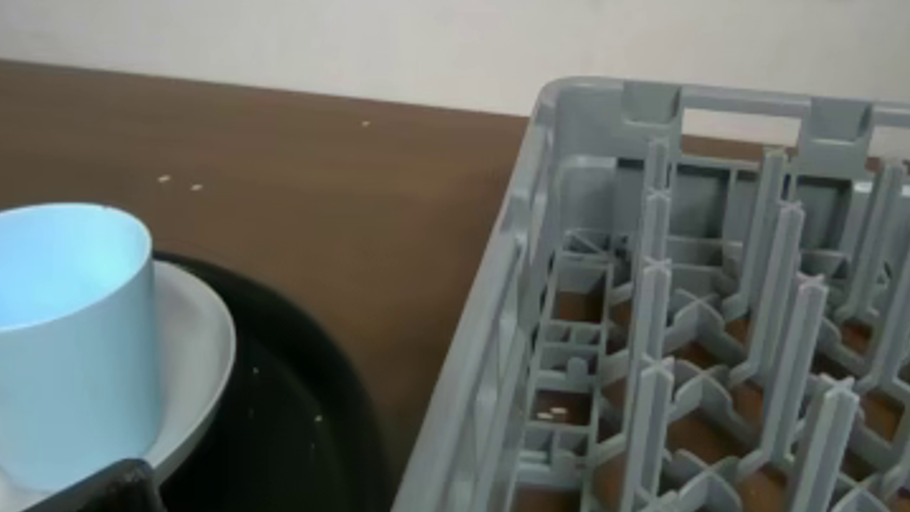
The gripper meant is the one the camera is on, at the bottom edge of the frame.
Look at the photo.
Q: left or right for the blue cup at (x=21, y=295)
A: Left.
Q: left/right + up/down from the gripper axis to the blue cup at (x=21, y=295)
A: Left 20 centimeters and down 9 centimeters.
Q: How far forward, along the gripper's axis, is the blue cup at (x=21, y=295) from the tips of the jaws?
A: Around 19 centimeters.
